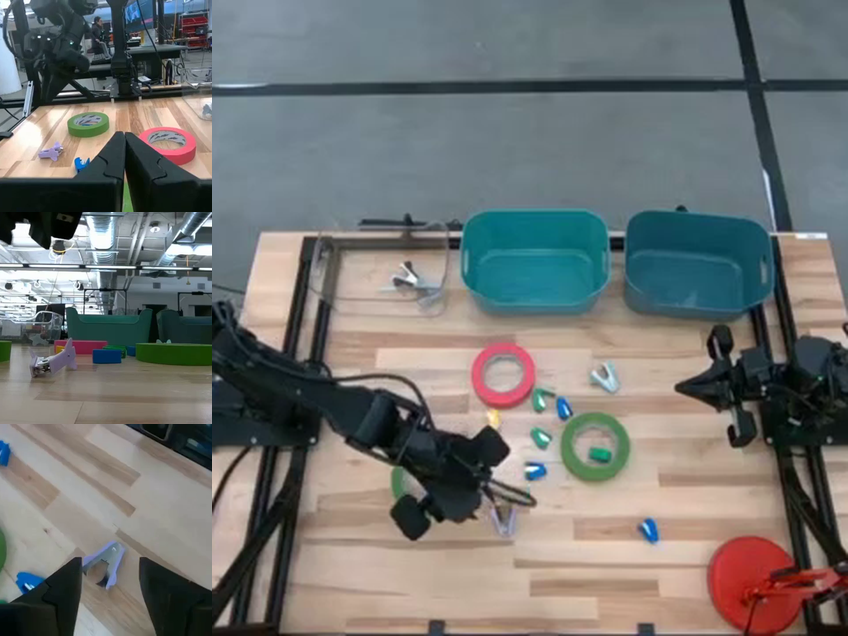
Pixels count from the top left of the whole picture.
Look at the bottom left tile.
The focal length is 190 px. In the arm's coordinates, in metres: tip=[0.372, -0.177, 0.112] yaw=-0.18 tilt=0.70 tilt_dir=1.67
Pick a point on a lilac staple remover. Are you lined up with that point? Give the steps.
Lilac staple remover: pixel (105, 563)
Going straight down, the gripper lands at: (127, 580)
Error right in the picture ≈ -0.026 m
Error up in the picture ≈ 0.020 m
Picture right, in the arm's axes = (cos(yaw), sin(yaw)) = (cos(-0.18), sin(-0.18)) = (0.984, -0.179)
Picture up, in the arm's axes = (-sin(yaw), cos(yaw)) = (0.179, 0.984)
Move = error right × picture right + error up × picture up = -0.026 × (0.984, -0.179) + 0.020 × (0.179, 0.984) = (-0.022, 0.024) m
New position = tip + move = (0.372, -0.177) + (-0.022, 0.024) = (0.350, -0.153) m
Length of the move = √((-0.022)² + 0.024²) = 0.033 m
Lined up (within 0.02 m)? 0.033 ≥ 0.02, so no
